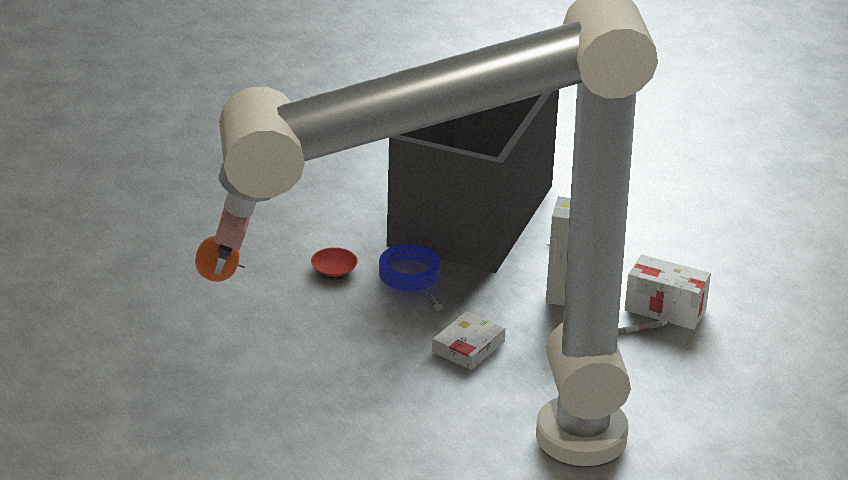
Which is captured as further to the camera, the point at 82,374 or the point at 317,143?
the point at 82,374

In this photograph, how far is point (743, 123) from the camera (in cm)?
397.7

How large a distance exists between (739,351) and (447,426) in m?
0.517

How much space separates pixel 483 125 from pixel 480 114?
0.073ft

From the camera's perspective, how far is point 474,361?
3.315 m

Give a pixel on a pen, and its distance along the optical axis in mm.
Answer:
(641, 327), 3412 mm

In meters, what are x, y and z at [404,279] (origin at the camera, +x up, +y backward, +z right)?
(-0.066, -3.481, -0.032)

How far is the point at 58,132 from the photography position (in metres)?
3.880

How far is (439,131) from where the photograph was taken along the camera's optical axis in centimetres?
369.0

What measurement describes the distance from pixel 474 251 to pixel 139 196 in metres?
0.622

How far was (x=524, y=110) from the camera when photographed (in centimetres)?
369.6

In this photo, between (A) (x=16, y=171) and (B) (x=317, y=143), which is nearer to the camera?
(B) (x=317, y=143)

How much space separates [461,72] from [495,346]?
717mm

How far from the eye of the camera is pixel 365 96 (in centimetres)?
276.5

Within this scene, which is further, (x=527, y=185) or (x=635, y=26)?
(x=527, y=185)

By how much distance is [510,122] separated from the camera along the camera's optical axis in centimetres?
372.0

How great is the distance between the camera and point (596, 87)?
2.770 m

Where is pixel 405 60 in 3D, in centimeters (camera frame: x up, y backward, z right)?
(35.5, -414.2, -3.7)
